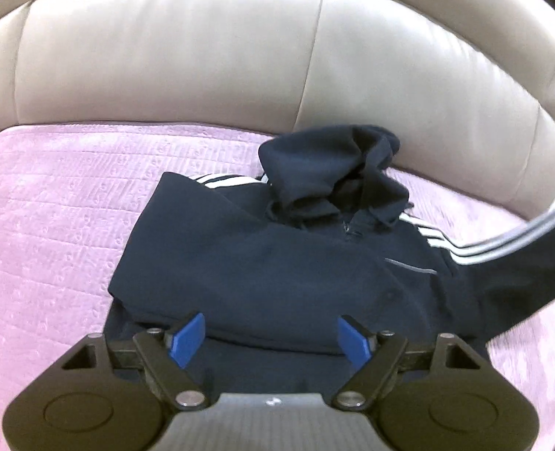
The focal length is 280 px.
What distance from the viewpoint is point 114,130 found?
0.466 m

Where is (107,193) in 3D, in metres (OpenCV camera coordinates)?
(-0.252, -0.053, 0.352)

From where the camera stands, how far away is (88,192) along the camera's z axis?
0.345m

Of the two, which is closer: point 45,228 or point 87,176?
point 45,228

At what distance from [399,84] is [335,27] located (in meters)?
0.154

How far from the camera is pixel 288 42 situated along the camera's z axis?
394 millimetres

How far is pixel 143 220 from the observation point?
0.312m

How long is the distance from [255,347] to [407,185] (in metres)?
0.433

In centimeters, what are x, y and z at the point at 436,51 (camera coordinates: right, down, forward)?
(29.3, -33.4, 37.2)

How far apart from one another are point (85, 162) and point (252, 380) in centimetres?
44.4

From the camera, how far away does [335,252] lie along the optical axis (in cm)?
34.3

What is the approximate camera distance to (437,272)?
36.5 centimetres

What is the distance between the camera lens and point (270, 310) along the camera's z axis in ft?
0.898

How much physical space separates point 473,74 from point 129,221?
66.4 centimetres

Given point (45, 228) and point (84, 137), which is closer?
point (45, 228)

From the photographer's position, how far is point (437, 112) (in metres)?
0.443

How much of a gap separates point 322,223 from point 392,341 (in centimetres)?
29.8

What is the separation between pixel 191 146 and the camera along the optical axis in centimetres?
46.2

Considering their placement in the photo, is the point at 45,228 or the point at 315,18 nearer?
the point at 45,228

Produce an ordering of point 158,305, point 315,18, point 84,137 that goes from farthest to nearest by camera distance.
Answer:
point 84,137
point 315,18
point 158,305

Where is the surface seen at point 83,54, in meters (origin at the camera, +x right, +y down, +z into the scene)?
(-0.386, -0.357, 0.367)

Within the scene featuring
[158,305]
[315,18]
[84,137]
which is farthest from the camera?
[84,137]

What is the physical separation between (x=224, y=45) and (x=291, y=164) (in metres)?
0.254
